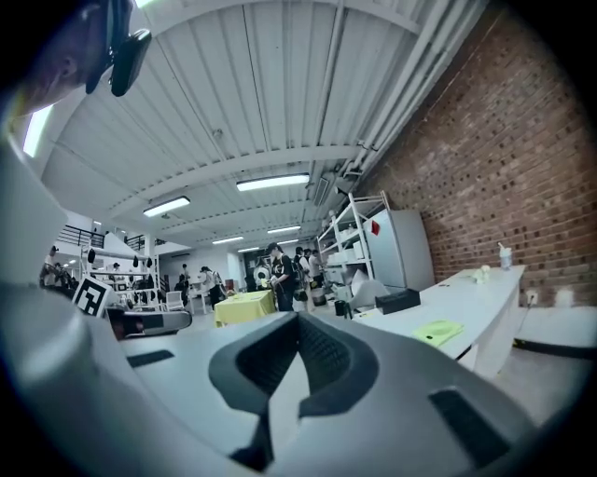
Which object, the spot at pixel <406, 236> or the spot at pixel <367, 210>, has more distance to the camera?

the spot at pixel <367, 210>

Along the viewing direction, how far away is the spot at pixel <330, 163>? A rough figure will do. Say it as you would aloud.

eight feet

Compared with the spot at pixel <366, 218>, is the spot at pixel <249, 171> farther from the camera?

yes

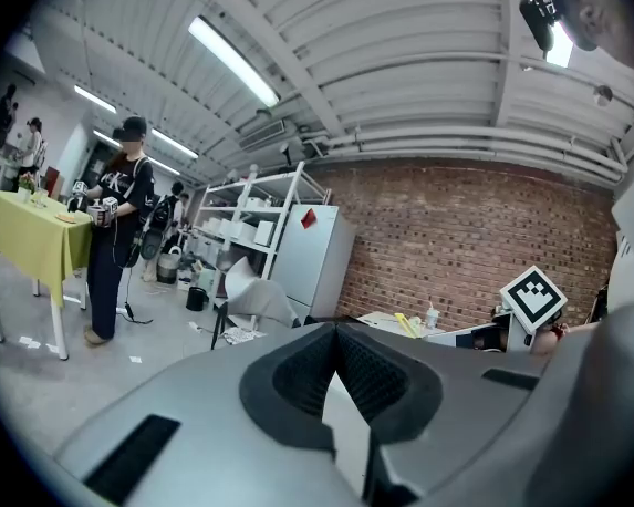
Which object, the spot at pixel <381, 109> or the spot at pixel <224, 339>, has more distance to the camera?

the spot at pixel <381, 109>

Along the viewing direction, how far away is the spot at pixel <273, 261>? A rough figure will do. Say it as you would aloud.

five feet

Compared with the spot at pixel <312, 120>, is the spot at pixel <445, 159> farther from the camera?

no

